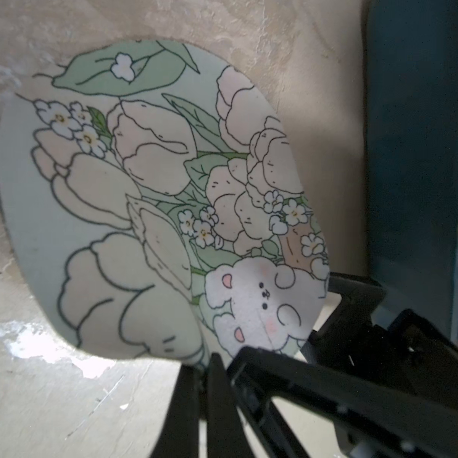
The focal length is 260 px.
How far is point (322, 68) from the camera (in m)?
0.171
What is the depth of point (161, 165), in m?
0.132
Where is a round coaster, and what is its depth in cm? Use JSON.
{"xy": [186, 229], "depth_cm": 13.6}
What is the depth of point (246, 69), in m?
0.150
